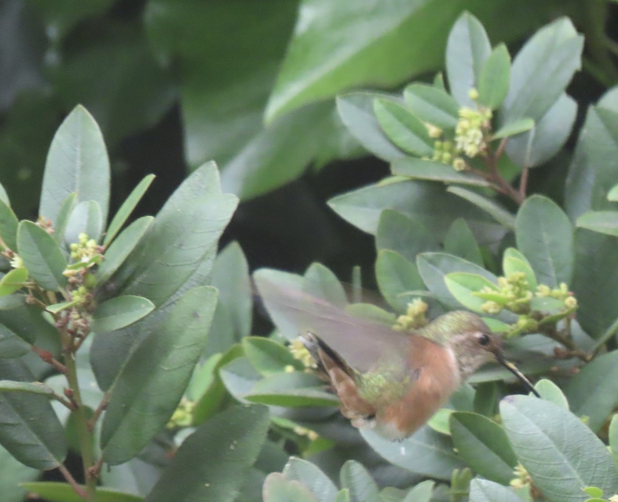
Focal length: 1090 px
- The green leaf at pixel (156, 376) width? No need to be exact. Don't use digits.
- three centimetres
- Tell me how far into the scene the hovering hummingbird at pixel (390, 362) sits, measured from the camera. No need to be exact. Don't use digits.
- thirty-three centimetres
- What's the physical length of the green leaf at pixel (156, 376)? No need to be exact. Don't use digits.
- five centimetres
